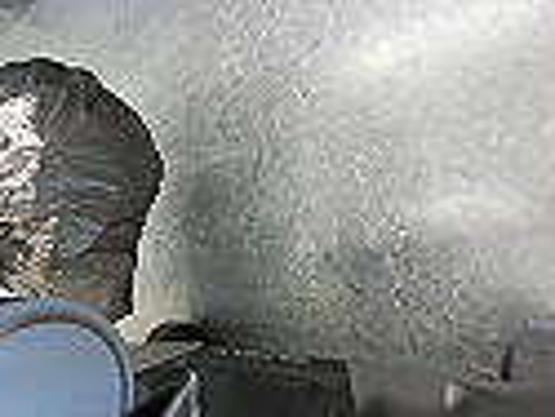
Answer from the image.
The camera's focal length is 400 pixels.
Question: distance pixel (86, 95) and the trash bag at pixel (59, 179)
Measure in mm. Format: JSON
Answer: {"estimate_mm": 101}

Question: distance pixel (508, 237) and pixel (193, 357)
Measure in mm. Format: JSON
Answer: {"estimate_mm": 424}

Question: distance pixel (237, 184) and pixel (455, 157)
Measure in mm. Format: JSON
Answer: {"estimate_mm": 363}

